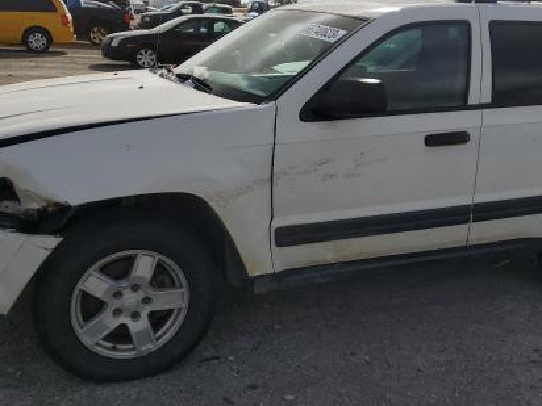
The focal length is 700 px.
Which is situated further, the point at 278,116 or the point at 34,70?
the point at 34,70

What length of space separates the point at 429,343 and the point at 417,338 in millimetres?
75

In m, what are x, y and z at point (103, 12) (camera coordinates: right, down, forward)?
(-5.62, -6.40, 23.50)

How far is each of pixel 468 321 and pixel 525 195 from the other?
793mm

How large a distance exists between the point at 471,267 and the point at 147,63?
13.3 metres

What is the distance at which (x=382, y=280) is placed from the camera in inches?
179

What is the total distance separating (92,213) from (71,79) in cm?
152

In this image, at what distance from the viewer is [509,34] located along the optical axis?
3.86 m

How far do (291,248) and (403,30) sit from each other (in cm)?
128

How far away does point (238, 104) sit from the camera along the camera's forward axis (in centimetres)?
332

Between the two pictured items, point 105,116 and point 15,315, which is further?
point 15,315

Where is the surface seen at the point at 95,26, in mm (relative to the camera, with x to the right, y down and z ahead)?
(-5909, -5941, 23637)

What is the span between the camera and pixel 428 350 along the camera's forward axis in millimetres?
3668

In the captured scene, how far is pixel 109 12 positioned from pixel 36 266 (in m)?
21.9

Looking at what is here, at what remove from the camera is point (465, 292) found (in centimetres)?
443

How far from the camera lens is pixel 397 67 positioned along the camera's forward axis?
3594 mm

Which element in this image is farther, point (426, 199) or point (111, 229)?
point (426, 199)

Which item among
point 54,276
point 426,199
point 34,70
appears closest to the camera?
point 54,276

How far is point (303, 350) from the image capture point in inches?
143

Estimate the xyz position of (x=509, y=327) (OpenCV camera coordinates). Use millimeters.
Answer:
(1358, 710, 3968)

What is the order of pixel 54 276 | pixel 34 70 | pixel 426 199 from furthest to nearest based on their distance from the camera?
pixel 34 70
pixel 426 199
pixel 54 276

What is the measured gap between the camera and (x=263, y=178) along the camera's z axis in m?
3.25

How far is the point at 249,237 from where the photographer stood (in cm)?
332
